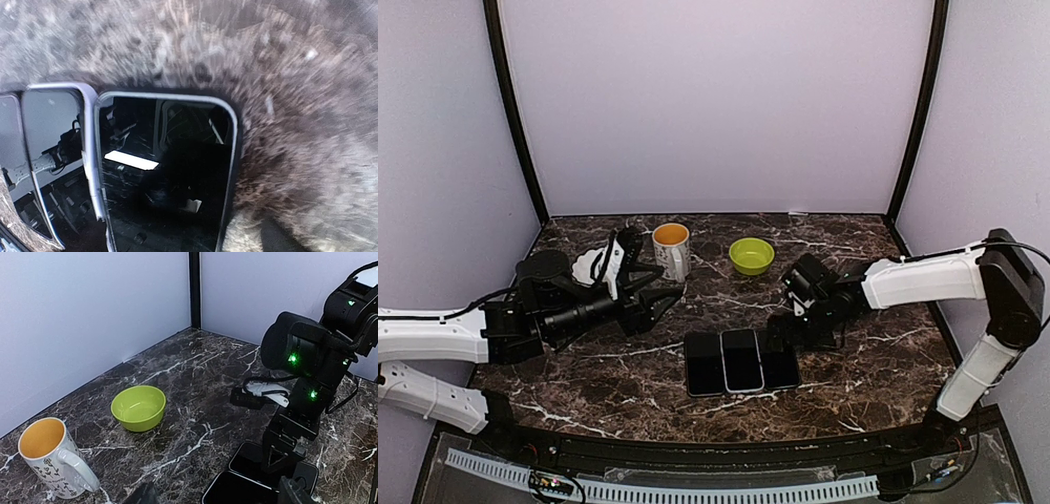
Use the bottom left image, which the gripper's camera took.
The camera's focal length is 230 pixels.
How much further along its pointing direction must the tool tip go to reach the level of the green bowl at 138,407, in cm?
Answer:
35.0 cm.
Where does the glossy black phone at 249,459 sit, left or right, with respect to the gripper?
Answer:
Right.
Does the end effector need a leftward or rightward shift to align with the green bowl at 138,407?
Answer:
Left.
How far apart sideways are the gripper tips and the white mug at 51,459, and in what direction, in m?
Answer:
Left by 0.225 m.
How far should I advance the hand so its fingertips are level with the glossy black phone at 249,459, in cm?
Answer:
22.5 cm.
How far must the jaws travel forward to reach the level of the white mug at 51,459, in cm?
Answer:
11.7 cm.
